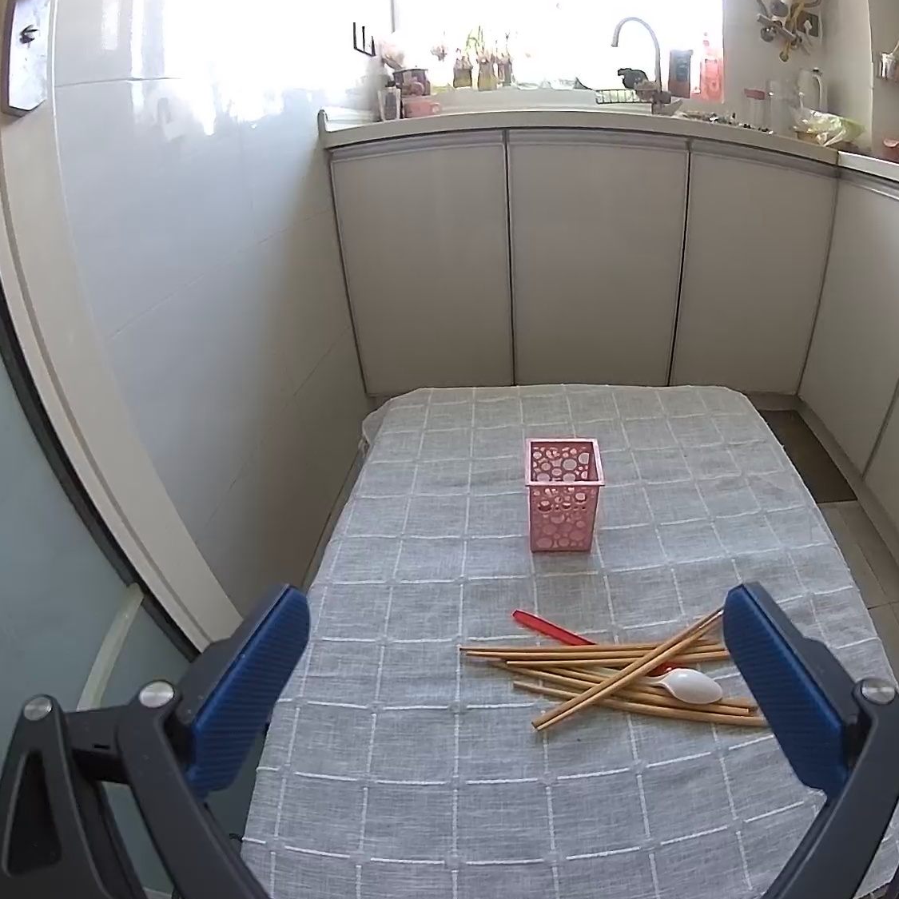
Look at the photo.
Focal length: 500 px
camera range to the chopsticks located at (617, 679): 373mm.
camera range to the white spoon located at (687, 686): 359mm.
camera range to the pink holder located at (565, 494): 472mm.
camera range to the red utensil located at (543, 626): 435mm.
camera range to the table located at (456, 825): 288mm.
